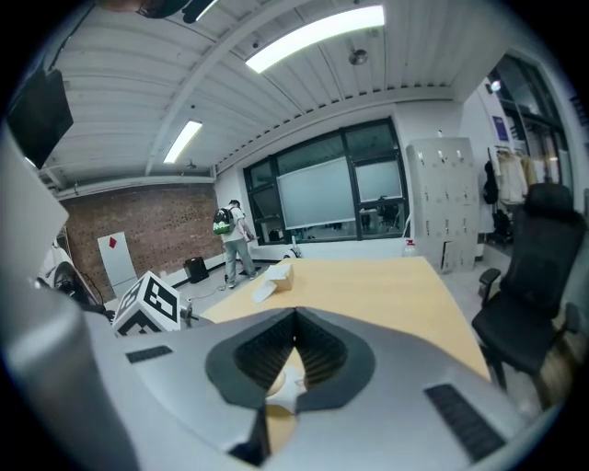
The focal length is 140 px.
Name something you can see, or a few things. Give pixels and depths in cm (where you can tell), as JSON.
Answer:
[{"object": "white sign", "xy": [118, 262]}, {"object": "brick wall", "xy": [175, 229], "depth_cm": 274.4}]

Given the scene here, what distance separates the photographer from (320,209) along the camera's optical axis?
2797mm

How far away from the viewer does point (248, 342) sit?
0.205 feet

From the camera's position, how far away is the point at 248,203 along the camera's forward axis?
136.54 inches

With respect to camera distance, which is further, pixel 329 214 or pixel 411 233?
pixel 329 214

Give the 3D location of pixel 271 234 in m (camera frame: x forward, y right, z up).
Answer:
(3.611, -0.633, 0.118)

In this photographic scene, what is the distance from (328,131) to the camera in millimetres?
2241

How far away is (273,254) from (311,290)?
275.4cm

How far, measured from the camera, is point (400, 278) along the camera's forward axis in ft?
1.816

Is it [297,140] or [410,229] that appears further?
[297,140]

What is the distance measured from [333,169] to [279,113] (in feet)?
4.643

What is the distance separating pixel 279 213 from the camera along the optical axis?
10.581ft

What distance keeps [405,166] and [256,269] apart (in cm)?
350.9

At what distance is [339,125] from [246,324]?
3.020m

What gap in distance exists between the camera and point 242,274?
291.2 cm

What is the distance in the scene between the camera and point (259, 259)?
357.3 centimetres

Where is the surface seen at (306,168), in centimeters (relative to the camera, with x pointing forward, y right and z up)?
(269.3, 22.6, 145.0)

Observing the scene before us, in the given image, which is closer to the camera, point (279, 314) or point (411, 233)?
point (279, 314)
